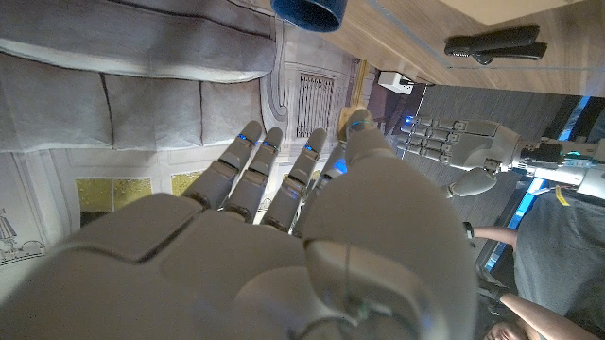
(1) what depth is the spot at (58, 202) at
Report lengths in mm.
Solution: 462 mm
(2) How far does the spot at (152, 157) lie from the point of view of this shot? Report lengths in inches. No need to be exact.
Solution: 19 in
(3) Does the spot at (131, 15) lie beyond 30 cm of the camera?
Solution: yes
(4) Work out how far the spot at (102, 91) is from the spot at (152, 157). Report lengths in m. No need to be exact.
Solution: 0.15 m
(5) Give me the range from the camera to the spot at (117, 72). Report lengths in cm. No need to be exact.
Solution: 45 cm
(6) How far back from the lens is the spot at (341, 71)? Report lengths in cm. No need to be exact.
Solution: 74 cm
